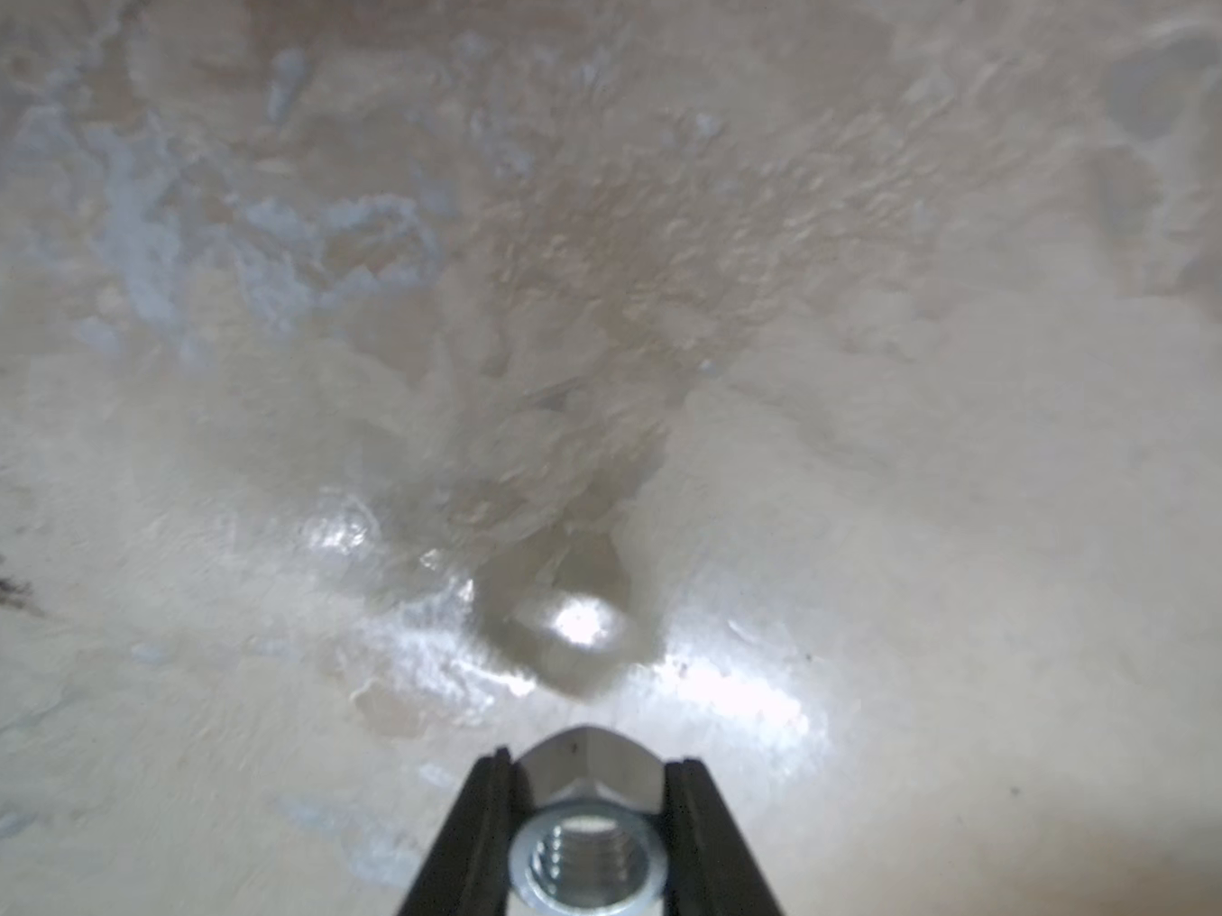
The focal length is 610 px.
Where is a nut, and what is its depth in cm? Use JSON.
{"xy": [589, 864], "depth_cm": 8.7}
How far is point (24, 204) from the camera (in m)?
0.083
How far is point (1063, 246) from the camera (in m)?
0.087
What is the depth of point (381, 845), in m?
0.120
